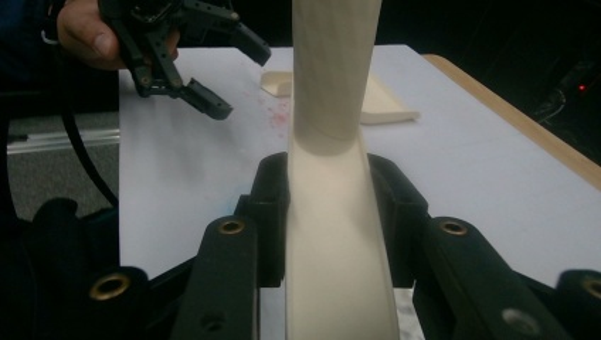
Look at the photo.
Camera-to-spot at (350, 221) range? Roughly is fine. about 84 mm
Camera-to-spot at (590, 223) range? Roughly is fine. about 315 mm
Camera-to-spot at (347, 186) range? Roughly is fine. about 92 mm
Camera-to-spot at (158, 40) range? Roughly is fine. about 242 mm
Camera-to-spot at (339, 241) range? Roughly is fine. about 80 mm
Camera-to-spot at (542, 204) range? Roughly is fine. about 324 mm
